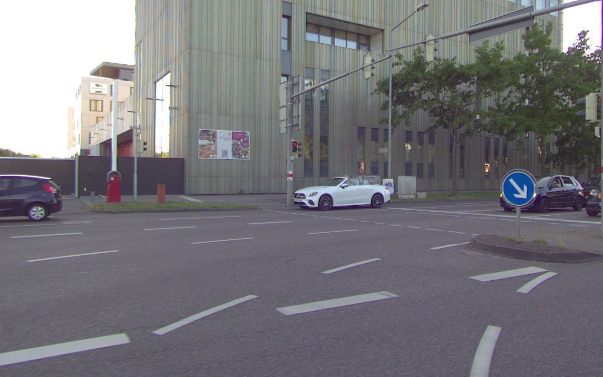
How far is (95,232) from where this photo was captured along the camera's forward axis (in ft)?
34.9

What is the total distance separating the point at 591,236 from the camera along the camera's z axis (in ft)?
32.0

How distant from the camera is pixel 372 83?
3369 cm

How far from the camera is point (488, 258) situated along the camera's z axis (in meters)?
7.49

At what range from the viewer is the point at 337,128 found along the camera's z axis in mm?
32113

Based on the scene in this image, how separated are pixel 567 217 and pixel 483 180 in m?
28.5

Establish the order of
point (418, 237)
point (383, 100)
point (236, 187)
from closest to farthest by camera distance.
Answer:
point (418, 237) → point (236, 187) → point (383, 100)

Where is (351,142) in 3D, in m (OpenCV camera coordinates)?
(3.71, -3.29, 32.83)

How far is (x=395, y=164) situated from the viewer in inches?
1386

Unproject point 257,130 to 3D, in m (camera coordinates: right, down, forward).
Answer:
(-2.91, -3.68, 28.85)

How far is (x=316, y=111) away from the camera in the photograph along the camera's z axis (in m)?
31.1

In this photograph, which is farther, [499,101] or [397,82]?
[499,101]

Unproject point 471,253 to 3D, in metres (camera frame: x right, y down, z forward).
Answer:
(2.88, 1.06, 7.59)

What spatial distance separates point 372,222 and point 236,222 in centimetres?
390

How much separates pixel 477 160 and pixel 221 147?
977 inches

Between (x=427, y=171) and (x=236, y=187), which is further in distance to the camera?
(x=427, y=171)

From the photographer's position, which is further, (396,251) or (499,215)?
(499,215)

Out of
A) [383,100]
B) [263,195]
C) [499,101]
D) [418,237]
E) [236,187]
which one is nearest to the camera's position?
[418,237]

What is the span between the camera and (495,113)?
29.8 meters

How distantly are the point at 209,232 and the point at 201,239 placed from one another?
123 cm

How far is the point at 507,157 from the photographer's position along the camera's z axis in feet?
140

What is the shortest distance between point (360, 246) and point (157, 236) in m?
4.54

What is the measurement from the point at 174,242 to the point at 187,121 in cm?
1867
